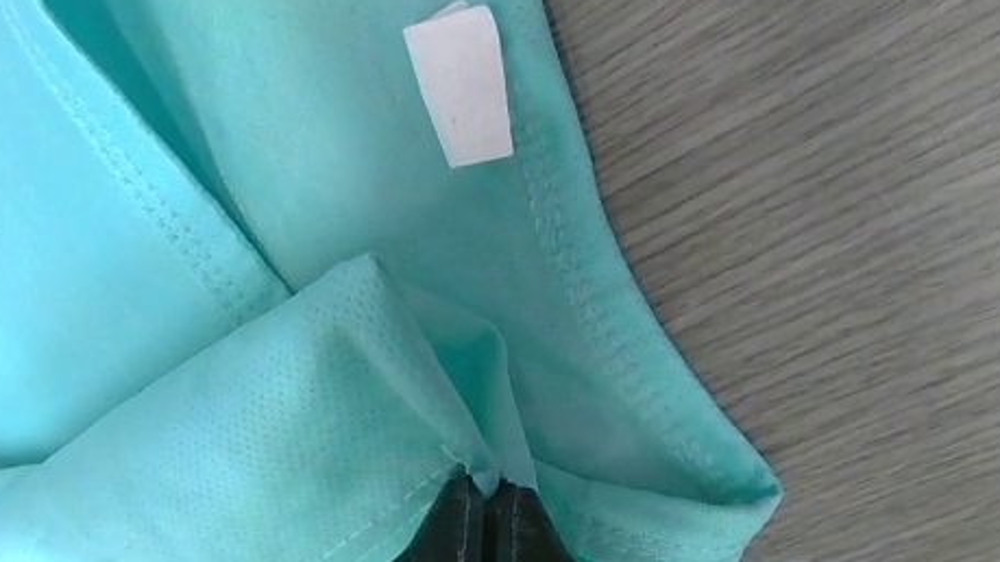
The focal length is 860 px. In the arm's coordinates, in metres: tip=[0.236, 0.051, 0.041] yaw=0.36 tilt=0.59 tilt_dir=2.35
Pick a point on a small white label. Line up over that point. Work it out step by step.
Small white label: at (456, 51)
Going straight down, the gripper lands at: (529, 459)
Gap right in the image ~ -0.013 m
Gap up in the image ~ 0.076 m
Image right, in the arm's axes = (cos(yaw), sin(yaw)) = (cos(0.36), sin(0.36)) = (0.936, 0.352)
Image up, in the arm's axes = (-sin(yaw), cos(yaw)) = (-0.352, 0.936)
Move = gap right * image right + gap up * image up = -0.013 * (0.936, 0.352) + 0.076 * (-0.352, 0.936) = (-0.039, 0.067) m
New position = tip + move = (0.236, 0.051) + (-0.039, 0.067) = (0.197, 0.118) m
Length of the move = sqrt((-0.039)**2 + 0.067**2) = 0.078 m
Lined up before the move (within 0.02 m)? 0.078 >= 0.02, so no
